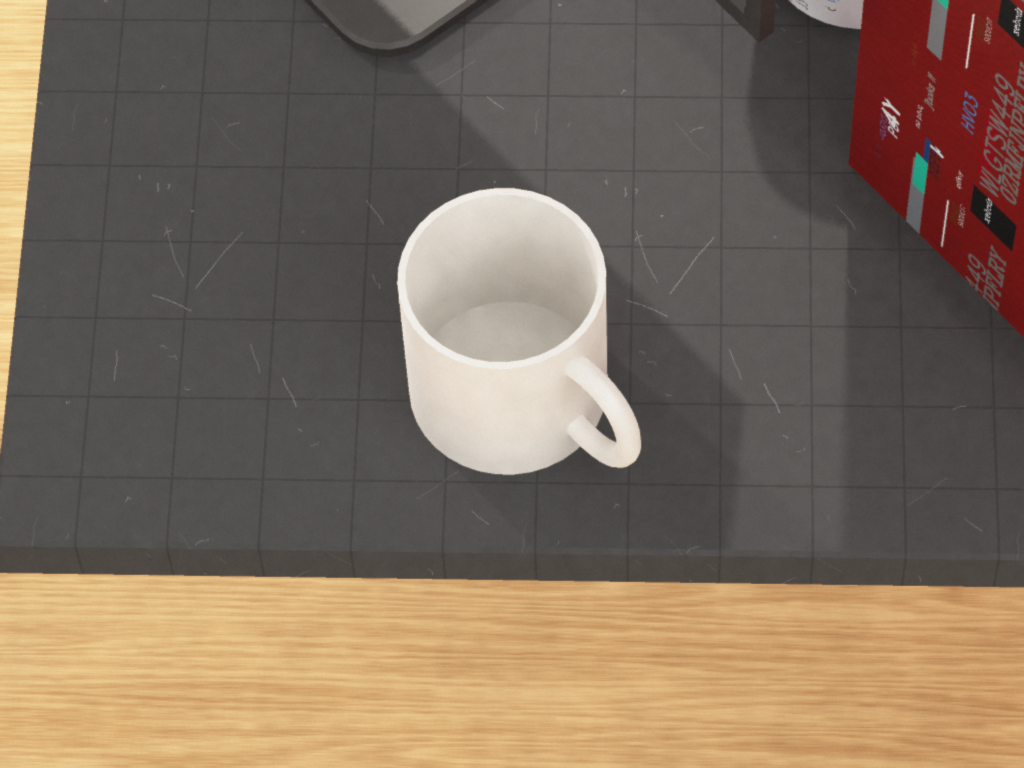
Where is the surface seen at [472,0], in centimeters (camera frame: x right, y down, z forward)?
(-1.8, -17.0, 172.5)

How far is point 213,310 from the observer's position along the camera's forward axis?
5.457ft

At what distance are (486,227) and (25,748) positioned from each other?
754mm

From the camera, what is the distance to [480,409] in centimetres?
157.4

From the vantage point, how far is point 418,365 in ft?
5.173

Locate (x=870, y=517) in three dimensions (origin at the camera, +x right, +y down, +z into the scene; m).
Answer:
(0.148, 0.055, 1.608)

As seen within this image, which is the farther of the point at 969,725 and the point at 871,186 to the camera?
the point at 969,725

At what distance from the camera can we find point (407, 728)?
224.8 centimetres

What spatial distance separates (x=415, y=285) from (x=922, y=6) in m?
0.236

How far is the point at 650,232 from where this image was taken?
1.676 meters

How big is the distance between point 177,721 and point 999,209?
817 millimetres

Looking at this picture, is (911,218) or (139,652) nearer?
(911,218)

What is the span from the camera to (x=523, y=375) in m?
1.548

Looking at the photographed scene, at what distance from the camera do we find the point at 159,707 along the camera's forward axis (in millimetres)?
2258

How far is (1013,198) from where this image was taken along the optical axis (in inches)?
61.89

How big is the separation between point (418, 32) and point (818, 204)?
194mm
